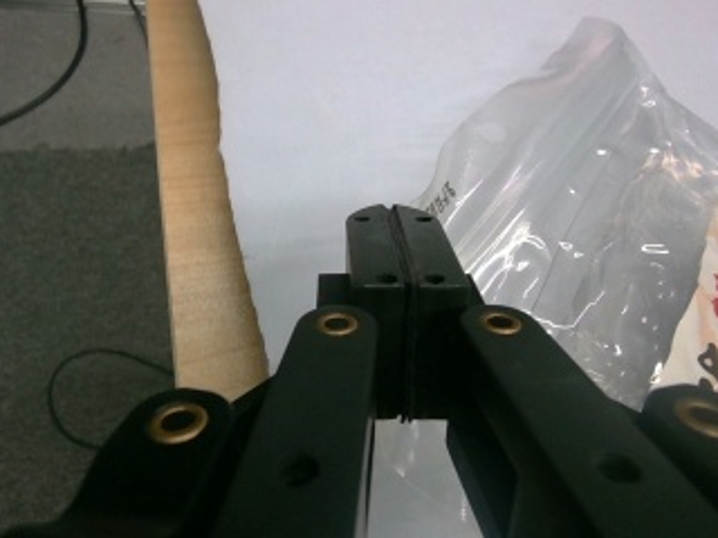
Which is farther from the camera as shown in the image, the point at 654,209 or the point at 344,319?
the point at 654,209

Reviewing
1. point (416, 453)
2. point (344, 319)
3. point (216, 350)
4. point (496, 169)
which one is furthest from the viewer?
point (496, 169)

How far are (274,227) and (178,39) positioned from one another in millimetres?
106

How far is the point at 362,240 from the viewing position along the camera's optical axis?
0.102 meters

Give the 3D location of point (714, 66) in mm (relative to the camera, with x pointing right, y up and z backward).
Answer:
(178, 102, -243)

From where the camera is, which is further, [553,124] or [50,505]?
[50,505]

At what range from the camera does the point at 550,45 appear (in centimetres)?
21.3

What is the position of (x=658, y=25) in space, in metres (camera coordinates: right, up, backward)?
(0.153, 0.124, -0.247)

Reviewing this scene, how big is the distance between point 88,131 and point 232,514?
42.11 inches

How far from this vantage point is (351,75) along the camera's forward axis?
17.2 centimetres

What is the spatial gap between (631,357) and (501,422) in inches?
3.89

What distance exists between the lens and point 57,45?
3.305 feet

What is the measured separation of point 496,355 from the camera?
0.070 meters

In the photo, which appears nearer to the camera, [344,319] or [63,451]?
[344,319]

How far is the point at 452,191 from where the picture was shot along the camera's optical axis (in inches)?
6.30

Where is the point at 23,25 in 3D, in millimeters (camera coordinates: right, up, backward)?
(-701, 509, -1007)

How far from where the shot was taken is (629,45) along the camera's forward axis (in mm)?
221

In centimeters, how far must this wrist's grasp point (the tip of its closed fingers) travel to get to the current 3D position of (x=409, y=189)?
5.3

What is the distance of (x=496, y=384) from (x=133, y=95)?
1120 millimetres

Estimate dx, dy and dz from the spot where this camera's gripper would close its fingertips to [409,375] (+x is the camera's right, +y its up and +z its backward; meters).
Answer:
(0.005, -0.024, 0.019)

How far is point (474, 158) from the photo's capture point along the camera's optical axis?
0.553ft

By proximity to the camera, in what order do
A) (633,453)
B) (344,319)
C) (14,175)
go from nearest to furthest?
(633,453)
(344,319)
(14,175)

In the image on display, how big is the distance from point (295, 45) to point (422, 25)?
57mm

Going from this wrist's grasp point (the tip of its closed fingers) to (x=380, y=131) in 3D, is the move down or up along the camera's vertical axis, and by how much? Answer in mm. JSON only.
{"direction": "up", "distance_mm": 42}

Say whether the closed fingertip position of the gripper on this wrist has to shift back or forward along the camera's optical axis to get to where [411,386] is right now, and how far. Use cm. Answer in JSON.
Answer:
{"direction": "back", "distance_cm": 1.9}

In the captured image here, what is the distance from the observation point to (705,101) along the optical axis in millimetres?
226

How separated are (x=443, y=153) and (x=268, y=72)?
6.5 cm
